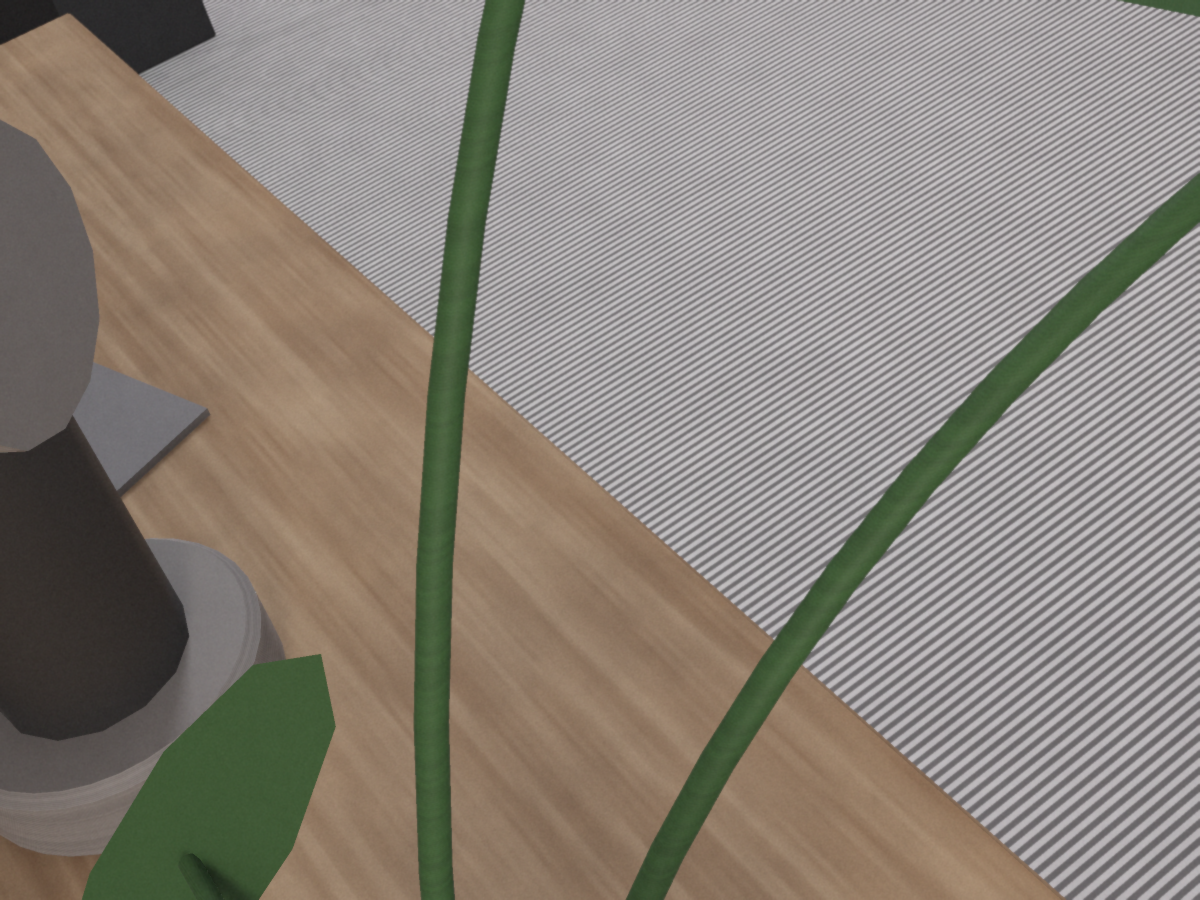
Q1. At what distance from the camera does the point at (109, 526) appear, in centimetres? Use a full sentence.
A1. From the look of it, the point at (109, 526) is 49.0 cm from the camera.

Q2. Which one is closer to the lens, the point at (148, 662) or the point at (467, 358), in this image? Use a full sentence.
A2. Between the point at (148, 662) and the point at (467, 358), the one more in the foreground is the point at (467, 358).

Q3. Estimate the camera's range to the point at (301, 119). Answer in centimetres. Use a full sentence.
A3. The picture puts the point at (301, 119) at a depth of 245.1 cm.

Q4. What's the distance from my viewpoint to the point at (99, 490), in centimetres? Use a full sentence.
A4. In this image, the depth of the point at (99, 490) is roughly 48.5 cm.

